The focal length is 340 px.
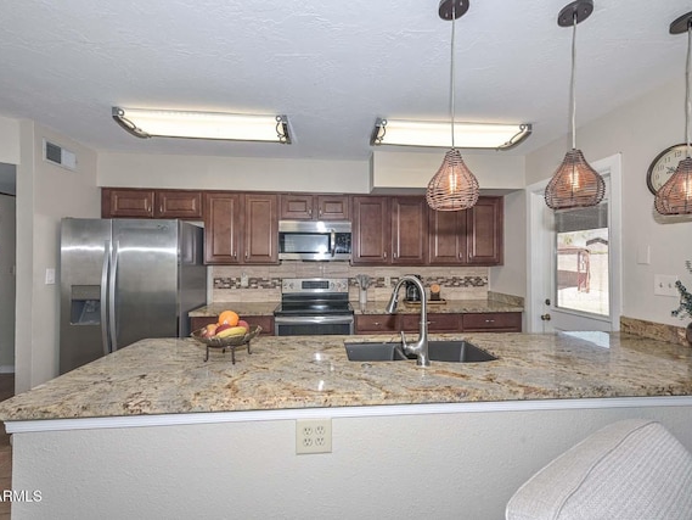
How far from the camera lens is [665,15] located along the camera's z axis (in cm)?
147

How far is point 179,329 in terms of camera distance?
288 centimetres

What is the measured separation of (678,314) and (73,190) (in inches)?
175

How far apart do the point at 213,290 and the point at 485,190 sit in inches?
120

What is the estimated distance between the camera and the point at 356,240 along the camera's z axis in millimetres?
3605

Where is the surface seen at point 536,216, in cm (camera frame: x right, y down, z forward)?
(181, -41, 325)

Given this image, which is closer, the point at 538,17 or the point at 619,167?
the point at 538,17

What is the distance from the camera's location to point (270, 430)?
1167mm

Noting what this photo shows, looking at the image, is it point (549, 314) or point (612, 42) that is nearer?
point (612, 42)

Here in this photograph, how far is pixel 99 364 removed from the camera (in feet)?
4.71

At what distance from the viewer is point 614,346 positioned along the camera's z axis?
180cm

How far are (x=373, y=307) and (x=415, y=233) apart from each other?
91 cm

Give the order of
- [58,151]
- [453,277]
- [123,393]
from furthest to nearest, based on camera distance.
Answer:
[453,277] → [58,151] → [123,393]

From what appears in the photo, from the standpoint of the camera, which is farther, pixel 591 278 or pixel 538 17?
pixel 591 278

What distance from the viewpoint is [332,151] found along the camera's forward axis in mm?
3271

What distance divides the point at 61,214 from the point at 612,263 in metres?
4.26

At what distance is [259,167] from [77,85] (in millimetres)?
1627

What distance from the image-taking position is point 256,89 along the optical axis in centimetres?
207

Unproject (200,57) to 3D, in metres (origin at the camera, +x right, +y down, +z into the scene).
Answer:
(-0.75, -1.04, 1.75)

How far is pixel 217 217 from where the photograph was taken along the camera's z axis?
3455 millimetres

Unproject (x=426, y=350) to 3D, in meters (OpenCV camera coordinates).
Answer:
(0.35, 0.40, 1.50)

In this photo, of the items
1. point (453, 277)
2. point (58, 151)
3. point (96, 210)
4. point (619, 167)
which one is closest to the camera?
point (619, 167)

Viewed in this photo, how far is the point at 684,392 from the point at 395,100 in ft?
6.63
